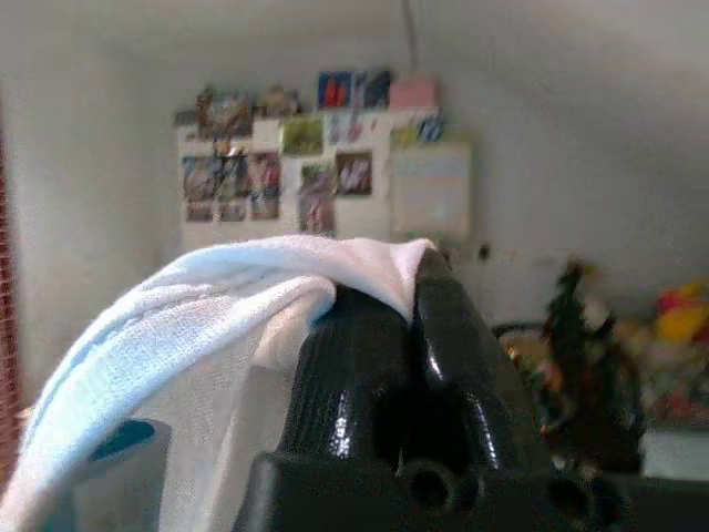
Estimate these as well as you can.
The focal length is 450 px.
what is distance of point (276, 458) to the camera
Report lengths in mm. About 60 mm from the camera.
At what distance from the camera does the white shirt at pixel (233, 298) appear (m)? It's roughly 0.08 m from the lens.
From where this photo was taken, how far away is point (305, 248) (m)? It's roughly 0.08 m from the lens.
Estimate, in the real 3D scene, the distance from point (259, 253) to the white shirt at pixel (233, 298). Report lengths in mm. About 9 mm.
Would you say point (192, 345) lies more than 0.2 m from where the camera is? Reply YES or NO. NO.
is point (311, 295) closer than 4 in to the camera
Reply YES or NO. YES.
